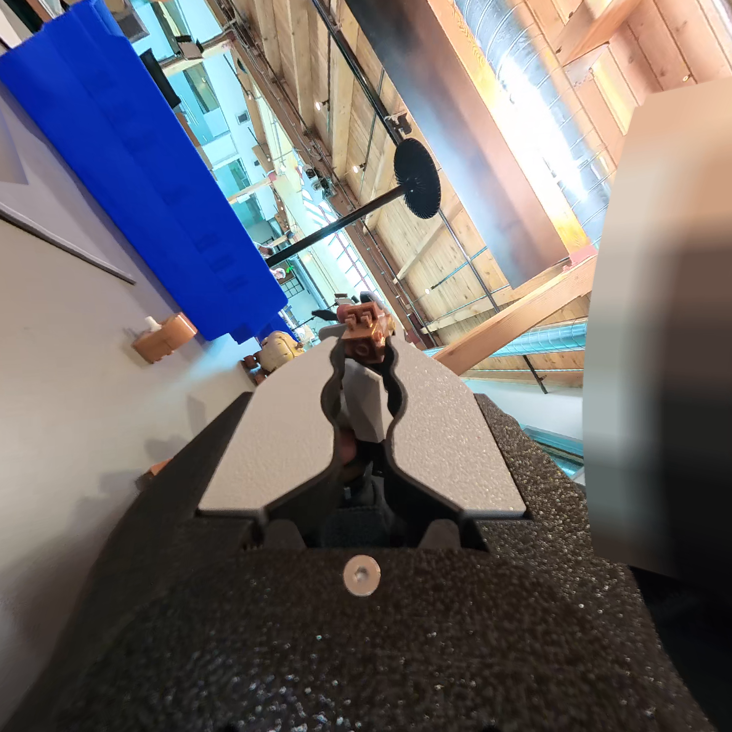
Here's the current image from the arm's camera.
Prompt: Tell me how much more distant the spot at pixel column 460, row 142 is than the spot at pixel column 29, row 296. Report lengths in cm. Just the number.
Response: 207.7

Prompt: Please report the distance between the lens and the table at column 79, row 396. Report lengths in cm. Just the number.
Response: 13.4

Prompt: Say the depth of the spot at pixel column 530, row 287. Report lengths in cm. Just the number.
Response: 297.5

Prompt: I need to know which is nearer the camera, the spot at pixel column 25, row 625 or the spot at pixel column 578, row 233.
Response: spot at pixel column 25, row 625

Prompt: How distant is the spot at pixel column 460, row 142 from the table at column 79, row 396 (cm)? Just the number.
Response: 276.3

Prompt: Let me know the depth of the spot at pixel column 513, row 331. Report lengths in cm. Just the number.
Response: 195.8

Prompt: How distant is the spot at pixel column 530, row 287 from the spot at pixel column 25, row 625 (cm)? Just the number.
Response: 345.1

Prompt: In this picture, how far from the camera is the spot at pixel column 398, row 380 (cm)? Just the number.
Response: 10.0

